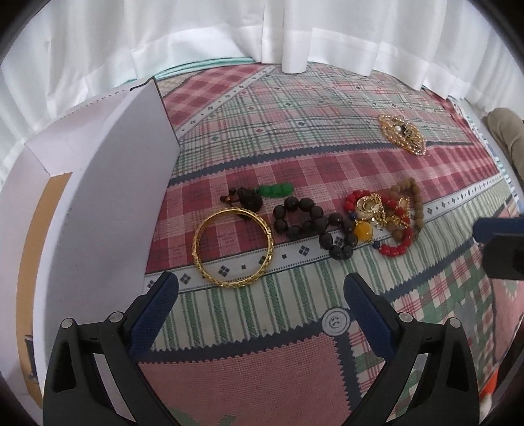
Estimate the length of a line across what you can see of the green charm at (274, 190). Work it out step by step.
Physical size ≈ 3.1 cm
Edges: (259, 193), (293, 188)
Size in the image = √((293 - 259)² + (193 - 188)²) = 34 px
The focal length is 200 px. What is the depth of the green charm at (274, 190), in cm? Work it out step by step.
Distance = focal length · physical size / size in the image = 200 · 3.1 / 34 = 18.2 cm
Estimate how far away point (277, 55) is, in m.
0.296
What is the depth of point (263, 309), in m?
0.138
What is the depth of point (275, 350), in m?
0.123
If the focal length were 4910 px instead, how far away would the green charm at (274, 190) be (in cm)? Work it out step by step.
Distance = focal length · physical size / size in the image = 4910 · 3.1 / 34 = 447.7 cm
